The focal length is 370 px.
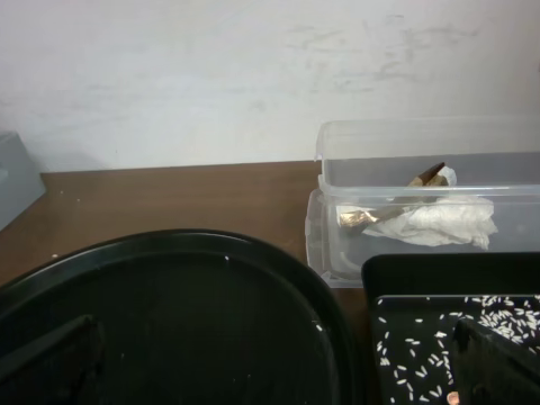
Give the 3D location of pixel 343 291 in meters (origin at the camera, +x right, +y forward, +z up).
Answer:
(0.069, 0.342, -0.084)

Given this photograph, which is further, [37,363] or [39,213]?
[39,213]

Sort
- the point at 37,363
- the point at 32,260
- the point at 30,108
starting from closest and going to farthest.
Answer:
the point at 37,363, the point at 32,260, the point at 30,108

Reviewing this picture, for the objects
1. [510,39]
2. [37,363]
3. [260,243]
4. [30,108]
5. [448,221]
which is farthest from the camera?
[30,108]

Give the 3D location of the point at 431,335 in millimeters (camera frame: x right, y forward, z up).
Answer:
(129, 289, -107)

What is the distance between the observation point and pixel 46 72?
59.1cm

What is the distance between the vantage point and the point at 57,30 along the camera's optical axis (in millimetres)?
558

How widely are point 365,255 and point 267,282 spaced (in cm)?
9.8

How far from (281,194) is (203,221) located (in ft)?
0.393

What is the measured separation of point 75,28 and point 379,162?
500 millimetres

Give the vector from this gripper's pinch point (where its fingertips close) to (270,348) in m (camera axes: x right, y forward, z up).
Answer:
(0.000, 0.199, -0.083)

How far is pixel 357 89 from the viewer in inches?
21.95

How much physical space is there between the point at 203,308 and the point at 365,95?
404 mm

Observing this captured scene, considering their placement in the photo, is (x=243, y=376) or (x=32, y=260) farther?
(x=32, y=260)

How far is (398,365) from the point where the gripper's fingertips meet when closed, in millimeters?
218

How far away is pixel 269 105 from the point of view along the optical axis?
0.584 m

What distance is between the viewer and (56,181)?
64.2 cm

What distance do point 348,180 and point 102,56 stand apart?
424mm

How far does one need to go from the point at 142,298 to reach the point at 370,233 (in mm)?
228

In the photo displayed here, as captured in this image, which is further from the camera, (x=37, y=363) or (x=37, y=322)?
(x=37, y=322)

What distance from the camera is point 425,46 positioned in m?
0.517

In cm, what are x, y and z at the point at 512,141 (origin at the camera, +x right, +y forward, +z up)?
(34.7, 51.3, 8.8)

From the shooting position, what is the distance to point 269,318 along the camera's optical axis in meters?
0.321

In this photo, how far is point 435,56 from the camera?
52.2 cm

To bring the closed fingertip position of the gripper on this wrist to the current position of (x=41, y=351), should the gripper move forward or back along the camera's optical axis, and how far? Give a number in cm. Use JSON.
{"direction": "back", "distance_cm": 2.2}

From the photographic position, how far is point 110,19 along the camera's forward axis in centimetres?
54.3

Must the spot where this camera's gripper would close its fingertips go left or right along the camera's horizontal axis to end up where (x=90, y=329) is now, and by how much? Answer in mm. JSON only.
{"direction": "left", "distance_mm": 45}
